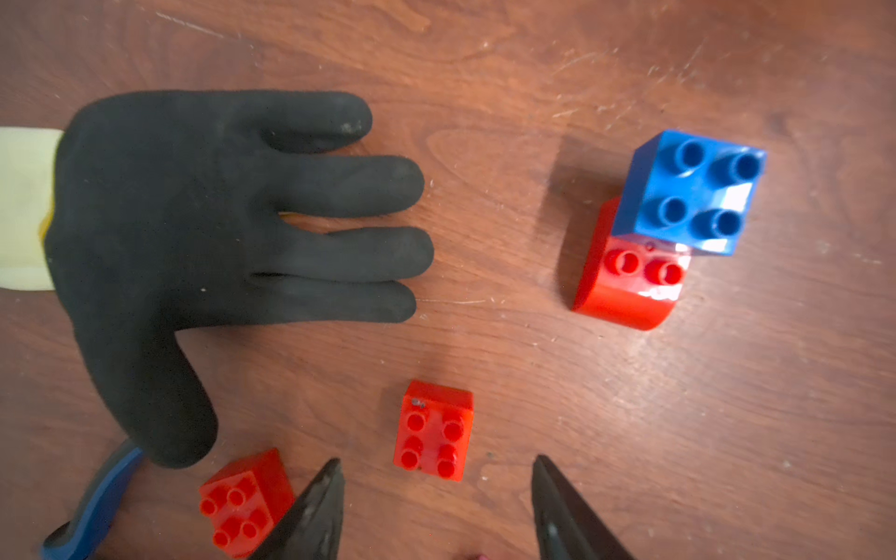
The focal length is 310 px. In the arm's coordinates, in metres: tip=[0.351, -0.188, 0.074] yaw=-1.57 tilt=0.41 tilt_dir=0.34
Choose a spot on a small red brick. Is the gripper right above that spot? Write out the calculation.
Small red brick: pixel (432, 432)
Where the gripper would land: (457, 394)
Error right in the image ≈ -0.011 m
Error up in the image ≈ -0.015 m
Image right, in the arm's axes = (cos(yaw), sin(yaw)) = (cos(-1.57), sin(-1.57)) = (0.001, -1.000)
Image up, in the arm's axes = (-sin(yaw), cos(yaw)) = (1.000, 0.001)
Move = error right · image right + error up · image up = -0.011 · (0.001, -1.000) + (-0.015) · (1.000, 0.001) = (-0.015, 0.011) m
Target = tip + move = (0.351, -0.188) + (-0.015, 0.011) = (0.336, -0.177) m
Distance to move = √((-0.015)² + 0.011²) = 0.019 m
Lined up (within 0.02 m)? 0.019 < 0.02, so yes
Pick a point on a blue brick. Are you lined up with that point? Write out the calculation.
Blue brick: pixel (688, 192)
Where the gripper would land: (457, 394)
Error right in the image ≈ 0.077 m
Error up in the image ≈ 0.078 m
Image right, in the arm's axes = (cos(yaw), sin(yaw)) = (cos(-1.57), sin(-1.57)) = (0.001, -1.000)
Image up, in the arm's axes = (-sin(yaw), cos(yaw)) = (1.000, 0.001)
Move = error right · image right + error up · image up = 0.077 · (0.001, -1.000) + 0.078 · (1.000, 0.001) = (0.078, -0.077) m
Target = tip + move = (0.351, -0.188) + (0.078, -0.077) = (0.429, -0.265) m
Distance to move = √(0.078² + (-0.077)²) = 0.110 m
Lined up (within 0.02 m)? 0.110 ≥ 0.02, so no
